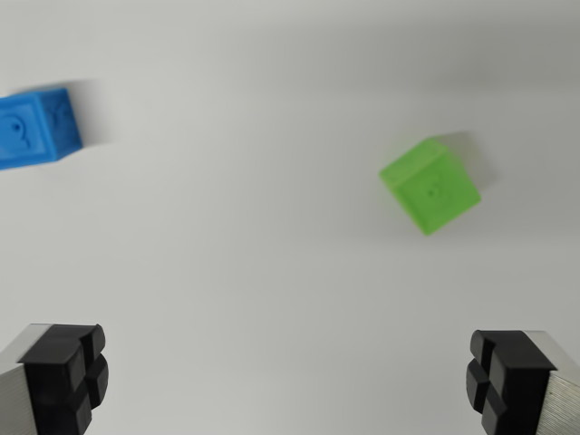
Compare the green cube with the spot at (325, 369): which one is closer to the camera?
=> The green cube
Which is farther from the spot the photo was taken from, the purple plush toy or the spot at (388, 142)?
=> Can't see any purple plush toy
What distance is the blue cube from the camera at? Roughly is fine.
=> 0.35m
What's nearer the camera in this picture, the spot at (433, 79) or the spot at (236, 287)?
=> The spot at (433, 79)
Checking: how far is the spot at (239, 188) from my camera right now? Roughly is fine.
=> 0.42m
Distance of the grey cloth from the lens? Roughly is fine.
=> Not found
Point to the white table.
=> (254, 236)
